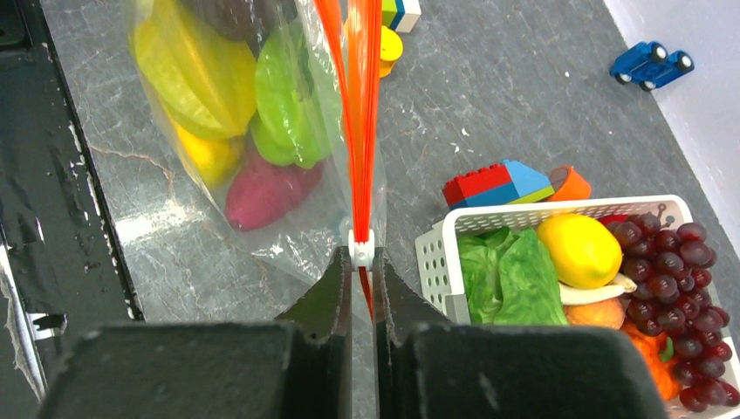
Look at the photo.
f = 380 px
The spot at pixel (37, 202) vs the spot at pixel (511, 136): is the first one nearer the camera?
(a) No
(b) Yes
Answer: b
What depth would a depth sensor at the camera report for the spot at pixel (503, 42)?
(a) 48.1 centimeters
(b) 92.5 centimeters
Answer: a
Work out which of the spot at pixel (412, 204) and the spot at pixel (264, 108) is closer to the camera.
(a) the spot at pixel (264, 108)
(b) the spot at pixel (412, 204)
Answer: a
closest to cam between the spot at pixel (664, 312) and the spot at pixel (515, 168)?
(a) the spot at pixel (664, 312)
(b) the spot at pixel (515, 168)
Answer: a
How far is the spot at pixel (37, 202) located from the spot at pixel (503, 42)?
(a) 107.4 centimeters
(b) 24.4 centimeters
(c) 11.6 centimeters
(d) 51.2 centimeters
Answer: d
